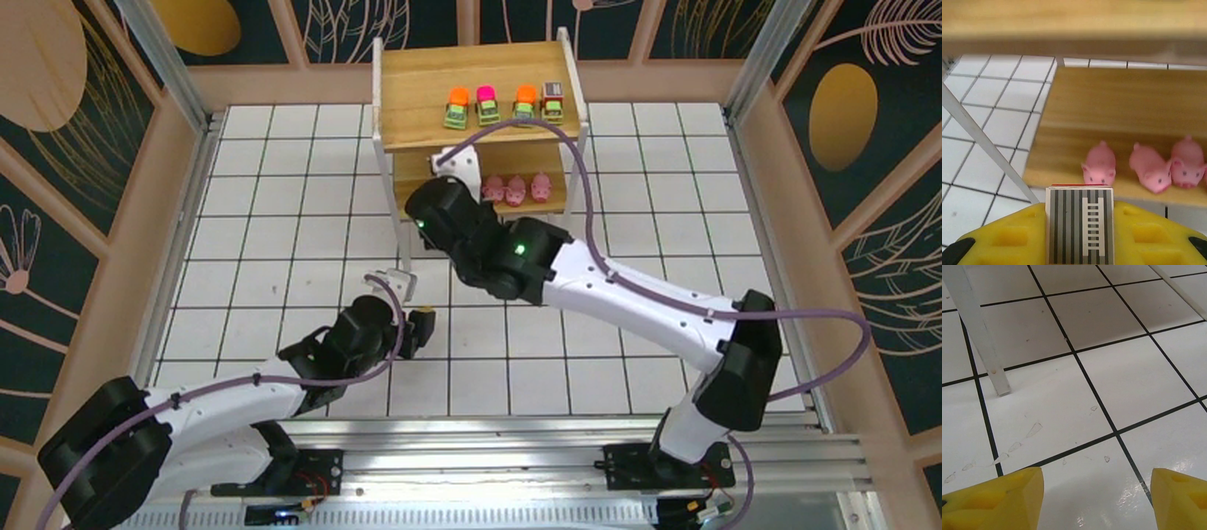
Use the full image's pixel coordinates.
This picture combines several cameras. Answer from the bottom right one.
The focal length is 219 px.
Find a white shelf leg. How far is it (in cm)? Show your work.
Position in the image: (979, 331)
Endpoints: (967, 331), (985, 322)
Size in the image = √((985 − 967)² + (331 − 322)²) = 20 px
Physical size ≈ 1.2 cm
Depth = focal length × physical size ÷ size in the image = 219 × 1.2 ÷ 20 = 13.1 cm
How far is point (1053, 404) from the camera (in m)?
0.202
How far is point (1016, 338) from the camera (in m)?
0.237
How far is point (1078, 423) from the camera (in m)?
0.196
